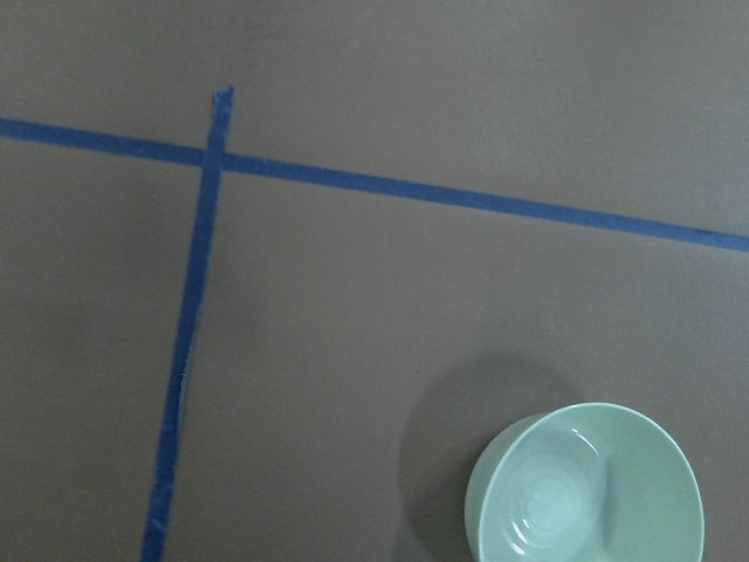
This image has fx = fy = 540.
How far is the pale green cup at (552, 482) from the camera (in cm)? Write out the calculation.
True size ~ 11.4 cm
Opposite edges: (469, 482), (695, 482)
Size in pixels = 695 - 469 = 226 px
Depth = focal length * true size / size in pixels = 540 * 11.4 / 226 = 27.2 cm
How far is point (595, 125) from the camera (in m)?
0.33
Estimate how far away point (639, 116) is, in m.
0.33
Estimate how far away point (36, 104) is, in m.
0.26
